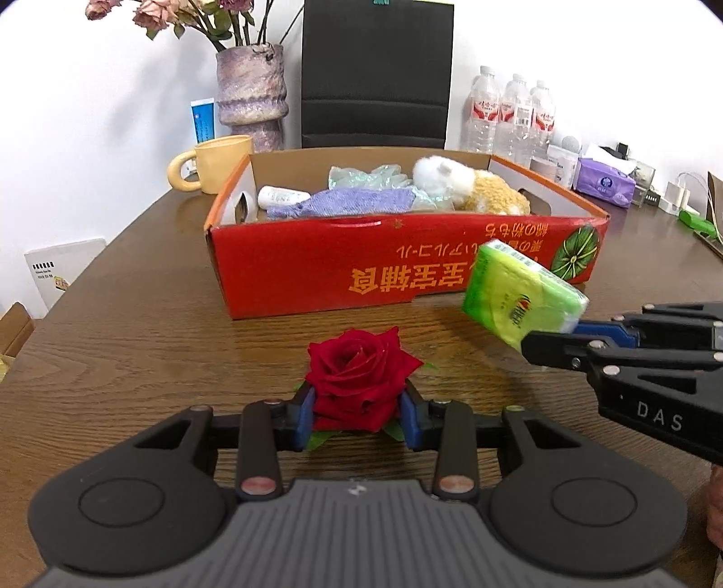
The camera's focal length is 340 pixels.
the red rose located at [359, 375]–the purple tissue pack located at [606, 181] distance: 0.704 m
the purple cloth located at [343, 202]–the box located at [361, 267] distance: 0.099 m
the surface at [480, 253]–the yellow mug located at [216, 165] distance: 0.419 m
